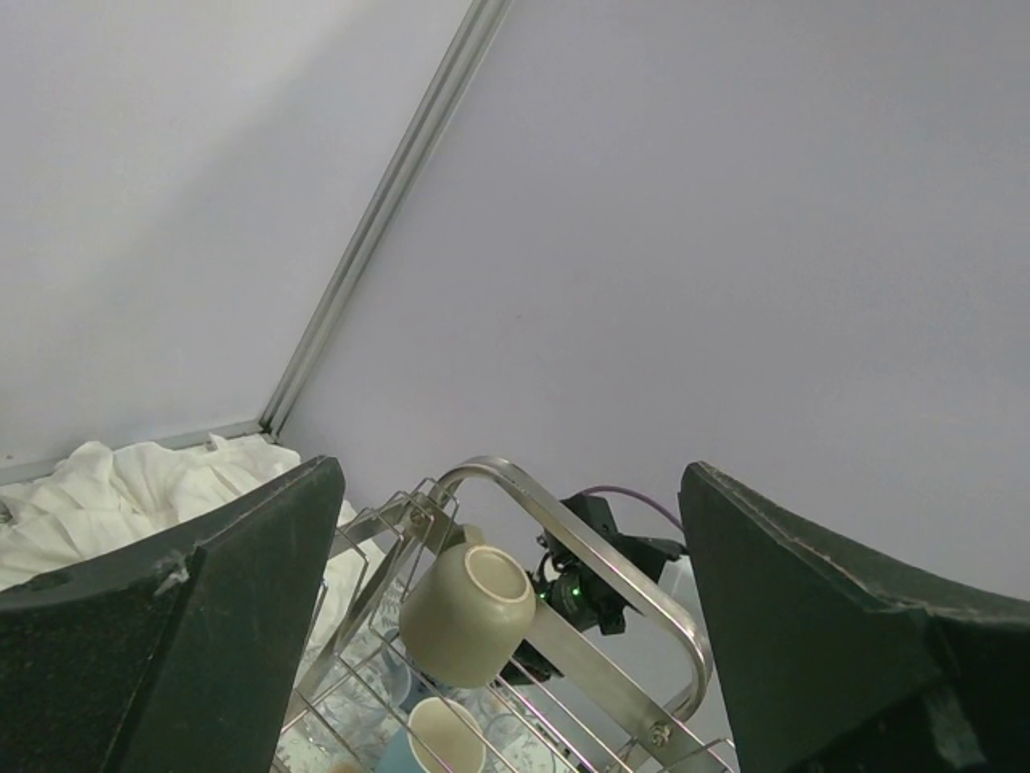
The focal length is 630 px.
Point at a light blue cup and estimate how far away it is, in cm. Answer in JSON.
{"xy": [435, 720], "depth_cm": 60.4}
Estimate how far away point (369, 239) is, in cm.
87.5
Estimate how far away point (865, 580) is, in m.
0.078
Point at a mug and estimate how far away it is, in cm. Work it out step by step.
Position in the image: (467, 615)
Edges: (424, 672), (510, 558)
Apparent span = √((510 - 424)² + (672 - 558)²) = 143 px
Real span ≈ 7.3 cm
Depth = focal length × real span / apparent span = 630 × 7.3 / 143 = 32.2 cm
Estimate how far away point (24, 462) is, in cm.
69.1
